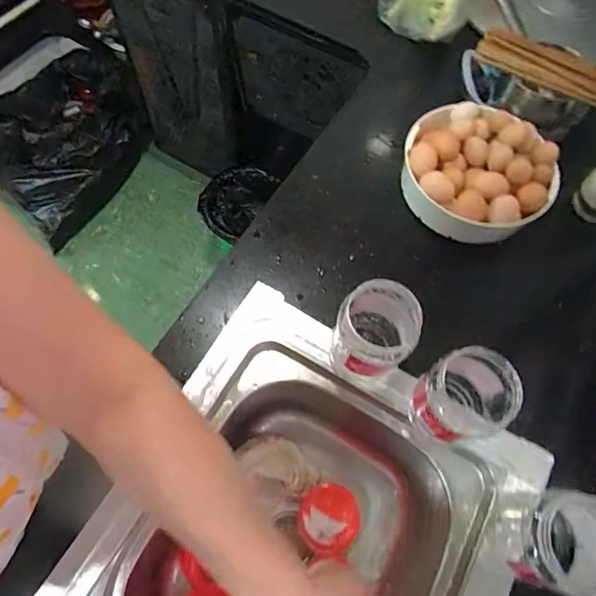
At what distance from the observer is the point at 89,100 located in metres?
1.49

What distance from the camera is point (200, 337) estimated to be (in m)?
0.62

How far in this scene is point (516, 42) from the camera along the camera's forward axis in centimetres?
68.9

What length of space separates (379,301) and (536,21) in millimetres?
677

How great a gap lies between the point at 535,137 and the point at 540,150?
22mm

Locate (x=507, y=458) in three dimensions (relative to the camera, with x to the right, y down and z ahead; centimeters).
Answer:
(25.5, 19.5, 55.2)

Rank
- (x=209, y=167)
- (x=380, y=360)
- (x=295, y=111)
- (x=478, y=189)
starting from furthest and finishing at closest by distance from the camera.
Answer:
(x=209, y=167) → (x=295, y=111) → (x=478, y=189) → (x=380, y=360)

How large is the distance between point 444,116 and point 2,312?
642 mm

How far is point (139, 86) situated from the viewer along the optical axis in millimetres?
1373

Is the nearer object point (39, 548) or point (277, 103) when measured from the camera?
point (39, 548)

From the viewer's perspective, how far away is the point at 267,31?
920mm

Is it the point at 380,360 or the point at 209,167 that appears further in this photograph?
the point at 209,167

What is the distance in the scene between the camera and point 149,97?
1.37 metres

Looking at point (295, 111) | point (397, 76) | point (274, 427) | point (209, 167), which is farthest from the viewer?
point (209, 167)

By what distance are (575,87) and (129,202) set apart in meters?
1.30

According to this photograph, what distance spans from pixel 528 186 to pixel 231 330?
1.497 feet

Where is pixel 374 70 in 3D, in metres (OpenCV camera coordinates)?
(0.154, -0.458, 0.910)

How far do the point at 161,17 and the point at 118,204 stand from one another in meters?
0.65

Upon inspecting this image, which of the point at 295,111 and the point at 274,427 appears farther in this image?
the point at 295,111

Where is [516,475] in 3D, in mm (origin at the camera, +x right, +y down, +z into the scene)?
(263, 213, 544)

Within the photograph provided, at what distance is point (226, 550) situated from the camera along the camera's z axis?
33.2cm

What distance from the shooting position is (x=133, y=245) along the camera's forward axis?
1.52 meters

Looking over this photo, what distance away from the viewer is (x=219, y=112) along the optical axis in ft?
4.05
